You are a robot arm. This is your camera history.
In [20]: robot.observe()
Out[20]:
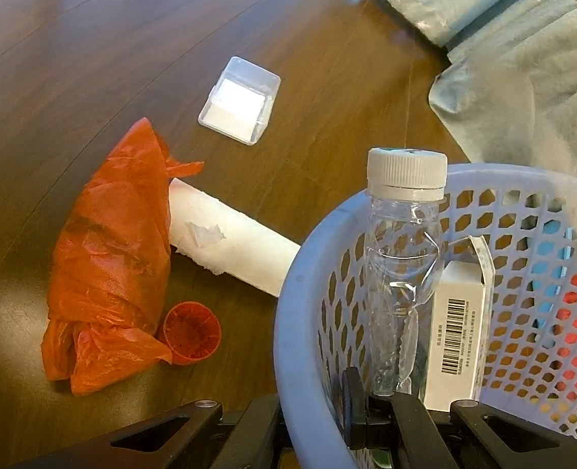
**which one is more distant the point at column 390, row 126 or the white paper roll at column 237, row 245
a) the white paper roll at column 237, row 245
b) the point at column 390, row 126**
b) the point at column 390, row 126

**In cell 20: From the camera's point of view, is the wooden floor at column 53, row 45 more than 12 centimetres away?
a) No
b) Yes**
b) Yes

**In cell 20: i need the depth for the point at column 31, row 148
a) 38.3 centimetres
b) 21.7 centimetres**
b) 21.7 centimetres

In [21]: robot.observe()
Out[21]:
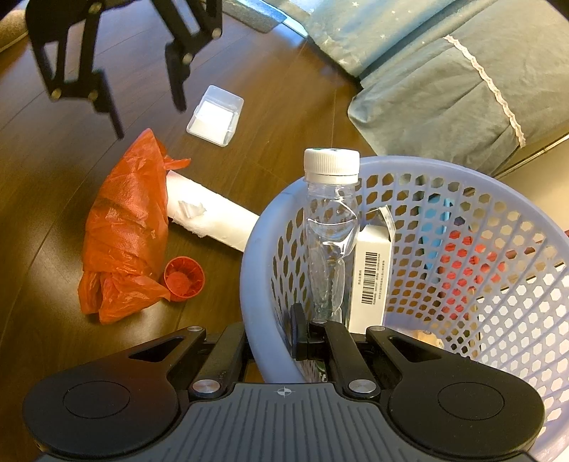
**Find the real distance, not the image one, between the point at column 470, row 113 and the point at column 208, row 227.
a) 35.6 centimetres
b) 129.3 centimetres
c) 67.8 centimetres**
c) 67.8 centimetres

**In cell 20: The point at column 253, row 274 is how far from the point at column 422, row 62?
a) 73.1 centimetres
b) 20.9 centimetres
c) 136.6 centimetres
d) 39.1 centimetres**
a) 73.1 centimetres

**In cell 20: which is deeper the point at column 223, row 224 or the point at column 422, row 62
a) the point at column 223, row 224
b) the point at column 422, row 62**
b) the point at column 422, row 62

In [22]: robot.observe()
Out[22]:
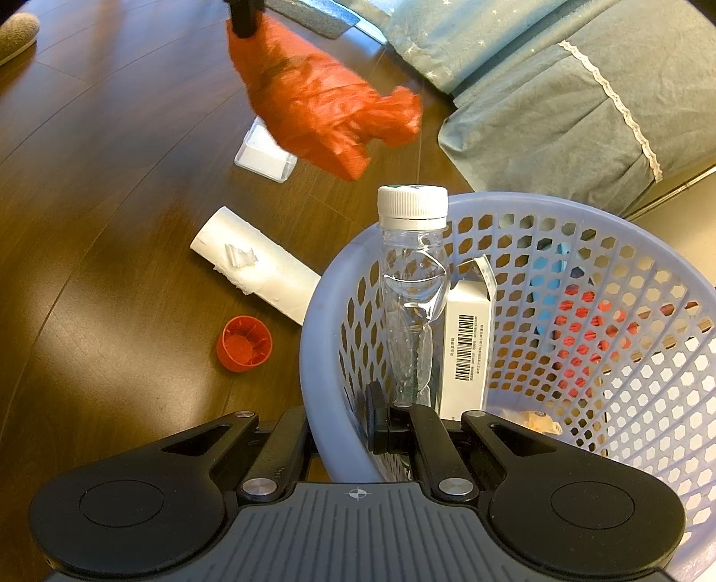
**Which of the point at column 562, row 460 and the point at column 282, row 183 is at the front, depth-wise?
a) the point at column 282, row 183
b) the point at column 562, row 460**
b) the point at column 562, row 460

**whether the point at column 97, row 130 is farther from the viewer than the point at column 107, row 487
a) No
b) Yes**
b) Yes

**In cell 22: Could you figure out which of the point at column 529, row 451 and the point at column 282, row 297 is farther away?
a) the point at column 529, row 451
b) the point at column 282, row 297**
b) the point at column 282, row 297

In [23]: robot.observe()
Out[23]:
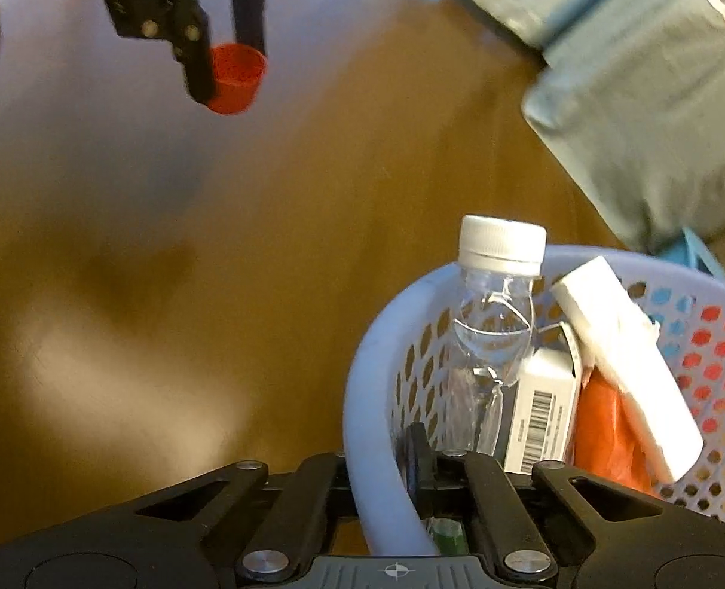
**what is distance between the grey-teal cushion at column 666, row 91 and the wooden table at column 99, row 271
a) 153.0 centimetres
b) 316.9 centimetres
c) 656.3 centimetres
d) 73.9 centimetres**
d) 73.9 centimetres

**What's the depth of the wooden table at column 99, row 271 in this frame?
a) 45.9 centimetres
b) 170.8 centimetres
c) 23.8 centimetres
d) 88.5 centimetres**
c) 23.8 centimetres

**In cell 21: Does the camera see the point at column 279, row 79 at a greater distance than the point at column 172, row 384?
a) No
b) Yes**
b) Yes

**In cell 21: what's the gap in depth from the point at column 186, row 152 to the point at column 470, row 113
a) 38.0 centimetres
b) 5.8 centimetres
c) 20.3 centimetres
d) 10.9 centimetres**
c) 20.3 centimetres

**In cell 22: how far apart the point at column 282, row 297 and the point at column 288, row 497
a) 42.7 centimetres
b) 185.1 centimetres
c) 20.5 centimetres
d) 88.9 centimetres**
c) 20.5 centimetres

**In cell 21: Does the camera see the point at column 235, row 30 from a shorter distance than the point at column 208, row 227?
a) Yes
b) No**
b) No

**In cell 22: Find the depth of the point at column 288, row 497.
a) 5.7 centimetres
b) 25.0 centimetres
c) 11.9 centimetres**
a) 5.7 centimetres

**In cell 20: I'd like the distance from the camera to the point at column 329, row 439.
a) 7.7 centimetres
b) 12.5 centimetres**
a) 7.7 centimetres

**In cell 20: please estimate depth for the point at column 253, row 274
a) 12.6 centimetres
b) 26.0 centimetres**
b) 26.0 centimetres

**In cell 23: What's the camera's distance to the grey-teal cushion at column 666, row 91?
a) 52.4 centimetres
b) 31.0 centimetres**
a) 52.4 centimetres

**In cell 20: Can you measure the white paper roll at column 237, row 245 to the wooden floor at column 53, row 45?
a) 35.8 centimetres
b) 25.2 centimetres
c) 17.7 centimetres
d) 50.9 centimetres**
b) 25.2 centimetres

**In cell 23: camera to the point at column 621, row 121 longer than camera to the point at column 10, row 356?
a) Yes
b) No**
a) Yes

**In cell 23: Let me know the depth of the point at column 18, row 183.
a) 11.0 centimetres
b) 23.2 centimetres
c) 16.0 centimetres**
b) 23.2 centimetres

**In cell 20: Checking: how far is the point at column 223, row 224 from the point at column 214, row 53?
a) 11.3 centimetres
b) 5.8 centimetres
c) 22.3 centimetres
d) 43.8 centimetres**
c) 22.3 centimetres

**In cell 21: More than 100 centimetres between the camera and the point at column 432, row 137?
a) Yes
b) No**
b) No

